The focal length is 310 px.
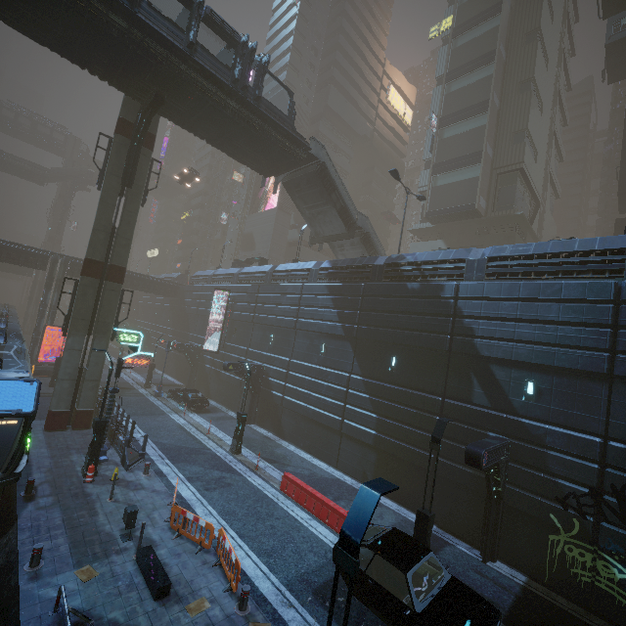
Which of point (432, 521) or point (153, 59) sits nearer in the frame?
point (432, 521)

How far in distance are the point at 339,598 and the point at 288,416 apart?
14.2 meters

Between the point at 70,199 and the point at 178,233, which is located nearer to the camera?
the point at 70,199

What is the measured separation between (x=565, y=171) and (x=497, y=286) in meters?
90.1

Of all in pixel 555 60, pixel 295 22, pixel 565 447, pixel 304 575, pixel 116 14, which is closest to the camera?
pixel 304 575

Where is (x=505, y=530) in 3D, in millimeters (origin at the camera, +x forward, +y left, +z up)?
(13141, -8069, -9137)

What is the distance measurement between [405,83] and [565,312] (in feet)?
238

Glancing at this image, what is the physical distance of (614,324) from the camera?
12.1m

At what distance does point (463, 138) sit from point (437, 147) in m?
2.96

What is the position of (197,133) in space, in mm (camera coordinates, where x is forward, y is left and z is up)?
(21344, 7904, 12239)

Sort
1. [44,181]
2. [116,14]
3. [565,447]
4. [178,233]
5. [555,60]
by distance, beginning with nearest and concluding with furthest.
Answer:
[565,447] → [116,14] → [555,60] → [44,181] → [178,233]

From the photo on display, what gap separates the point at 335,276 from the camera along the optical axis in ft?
75.5

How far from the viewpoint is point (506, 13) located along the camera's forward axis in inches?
1395

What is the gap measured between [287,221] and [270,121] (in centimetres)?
3109

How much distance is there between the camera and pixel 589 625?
34.0 ft

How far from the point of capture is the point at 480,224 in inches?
1416

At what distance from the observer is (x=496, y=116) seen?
3522 centimetres

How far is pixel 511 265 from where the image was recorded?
15.2m

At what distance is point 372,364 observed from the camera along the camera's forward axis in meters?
19.2

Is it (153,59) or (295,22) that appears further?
(295,22)

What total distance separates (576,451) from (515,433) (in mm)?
1986

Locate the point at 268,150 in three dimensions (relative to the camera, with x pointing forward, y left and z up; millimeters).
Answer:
(21859, 3108, 11374)

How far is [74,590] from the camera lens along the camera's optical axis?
8445mm
